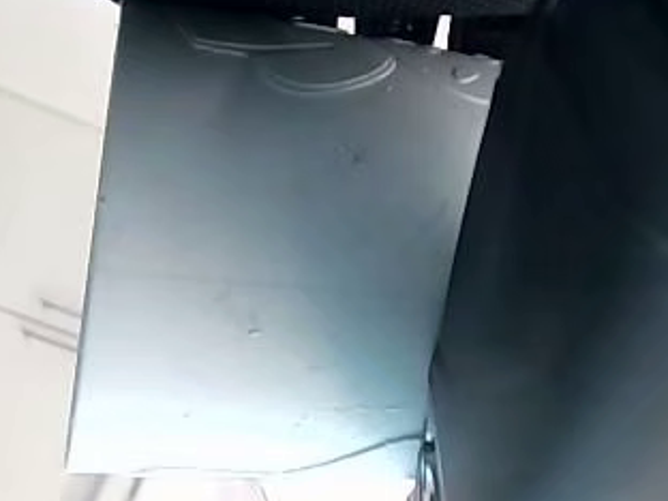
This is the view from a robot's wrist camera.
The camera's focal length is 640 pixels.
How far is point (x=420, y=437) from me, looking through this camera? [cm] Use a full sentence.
The distance from the camera to point (x=420, y=437) is 8.4 centimetres.
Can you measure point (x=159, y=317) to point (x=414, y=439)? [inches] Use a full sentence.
Going straight from point (x=159, y=317) to point (x=414, y=439) covers 1.4 inches.
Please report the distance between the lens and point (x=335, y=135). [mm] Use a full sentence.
Point (x=335, y=135) sits 83 millimetres from the camera.
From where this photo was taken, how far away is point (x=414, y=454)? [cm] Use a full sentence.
From the lens, point (x=414, y=454) is about 8.4 centimetres away.
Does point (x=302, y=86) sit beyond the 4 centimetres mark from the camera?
Yes
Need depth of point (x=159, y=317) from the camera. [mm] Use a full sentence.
Point (x=159, y=317) lies at roughly 83 millimetres from the camera.
